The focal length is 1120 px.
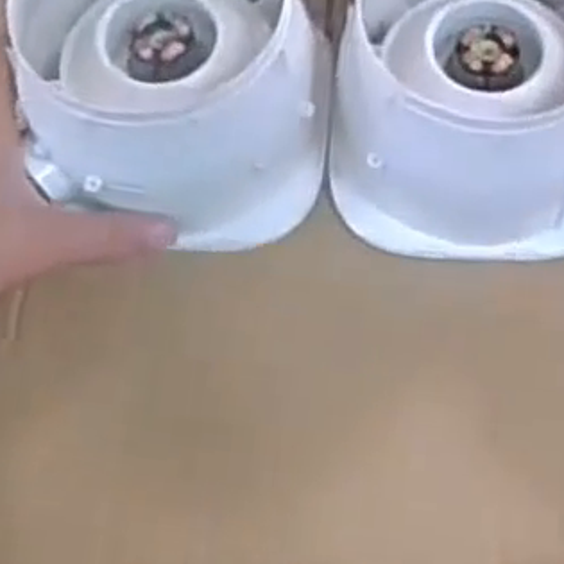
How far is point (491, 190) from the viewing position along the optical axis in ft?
1.565

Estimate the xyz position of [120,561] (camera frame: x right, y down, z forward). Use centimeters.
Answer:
(-6.4, 11.2, 47.4)

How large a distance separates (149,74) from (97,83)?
2.2 cm

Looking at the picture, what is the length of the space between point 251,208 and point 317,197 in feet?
0.122

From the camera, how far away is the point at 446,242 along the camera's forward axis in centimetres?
50.0

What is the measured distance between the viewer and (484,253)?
50.0 cm

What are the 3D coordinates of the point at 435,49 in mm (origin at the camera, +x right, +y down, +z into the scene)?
(66, -101, 472)

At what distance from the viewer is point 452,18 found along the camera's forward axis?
18.57 inches

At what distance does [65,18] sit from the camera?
50.8 centimetres

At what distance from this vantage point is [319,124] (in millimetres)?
519

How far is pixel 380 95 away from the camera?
1.436 feet

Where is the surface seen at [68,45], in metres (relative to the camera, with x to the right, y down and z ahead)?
(-0.095, -0.106, 0.503)

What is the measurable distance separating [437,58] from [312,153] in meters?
0.078

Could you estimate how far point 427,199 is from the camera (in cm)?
48.6

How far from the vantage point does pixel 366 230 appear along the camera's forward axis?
0.506 meters
